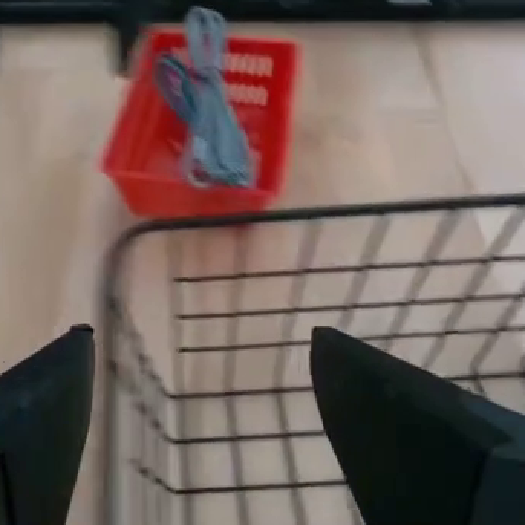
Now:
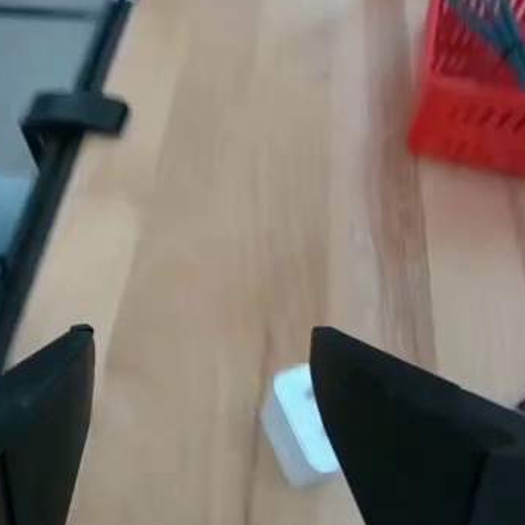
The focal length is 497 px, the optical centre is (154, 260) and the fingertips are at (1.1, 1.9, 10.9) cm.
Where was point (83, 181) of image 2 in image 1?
out of view
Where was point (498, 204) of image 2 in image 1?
[190, 244]
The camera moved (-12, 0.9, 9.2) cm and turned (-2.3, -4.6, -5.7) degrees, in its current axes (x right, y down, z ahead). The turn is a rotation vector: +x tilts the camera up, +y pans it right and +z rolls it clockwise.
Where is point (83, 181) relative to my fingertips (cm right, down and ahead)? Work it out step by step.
Same point in image 1: out of view, so can't triangulate
Estimated depth ≈ 27.0 cm
Right of the camera = (x - centre x) * depth / focal length = (83 - 154) * 27.0 / 497 = -3.9 cm
Down from the camera = (y - centre y) * depth / focal length = (181 - 260) * 27.0 / 497 = -4.3 cm
Offset = (right, down, depth) - fingertips = (-3.9, -4.3, 27.0) - (1.1, 1.9, 10.9) = (-5.0, -6.2, 16.1) cm
Between the fingers? no
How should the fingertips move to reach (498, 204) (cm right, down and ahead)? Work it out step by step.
Same point in image 1: (190, 244)
Lens distortion: small
Corrected for the turn = (190, 244) rotated by (2.3, 4.6, 5.7) degrees = (233, 229)
Shift in x = 233 - 498 = -265 px
Pixels from centre = 233 - 154 = 79 px
Depth = (focal length * move right - pixels from centre * move ahead) / shift = (497 * (-12) - 79 * 9.2) / (-265) = (-5964 - 726.8) / (-265) = -6690.8 / (-265) = 25.2 cm
Right of the camera ≈ 17.7 cm
Down from the camera ≈ -2.9 cm
Offset = (right, down, depth) - fingertips = (17.7, -2.9, 25.2) - (1.1, 1.9, 10.9) = (16.6, -4.8, 14.3) cm
Between the fingers? no
